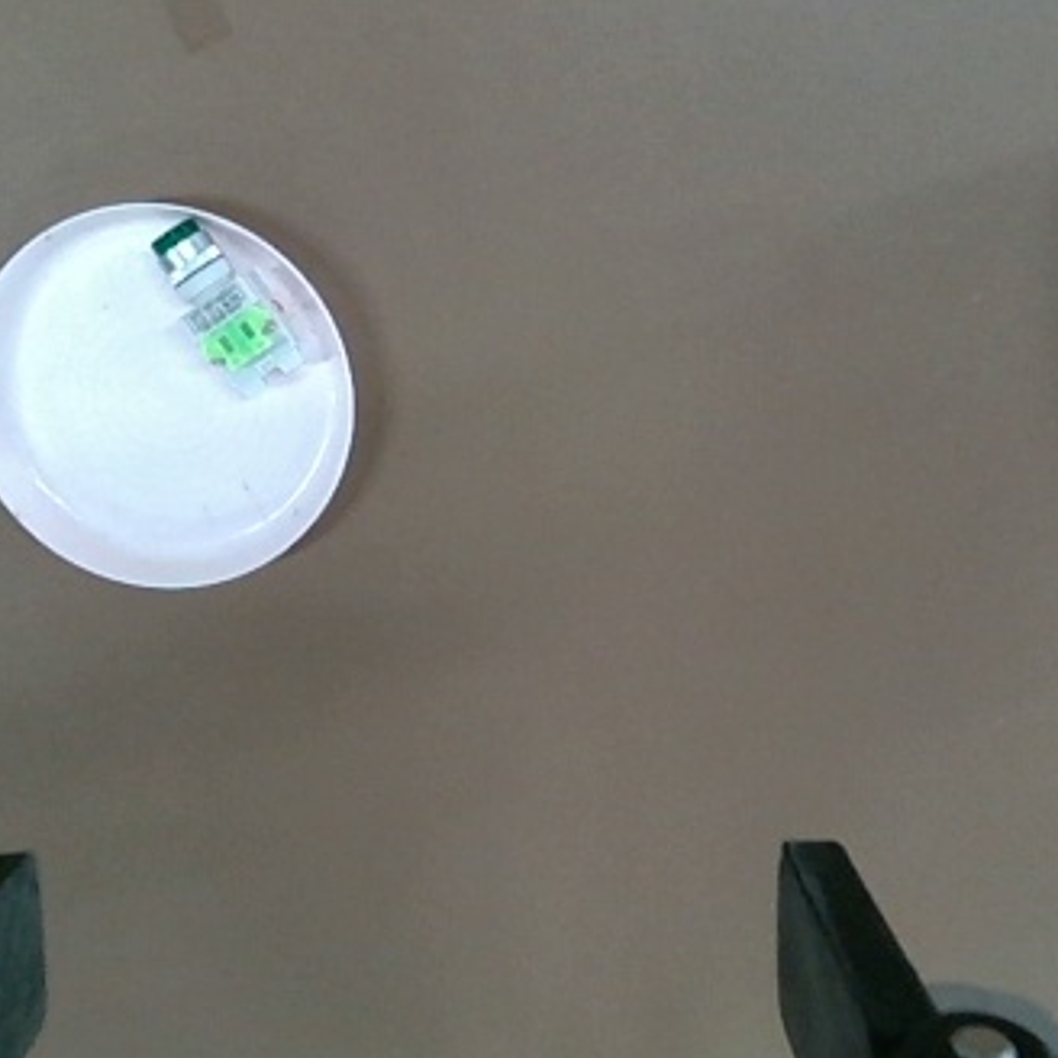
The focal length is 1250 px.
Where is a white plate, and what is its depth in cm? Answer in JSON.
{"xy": [153, 475], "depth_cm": 61.0}
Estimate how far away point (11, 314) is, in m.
0.590
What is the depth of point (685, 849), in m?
0.650
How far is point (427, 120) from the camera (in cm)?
57.2
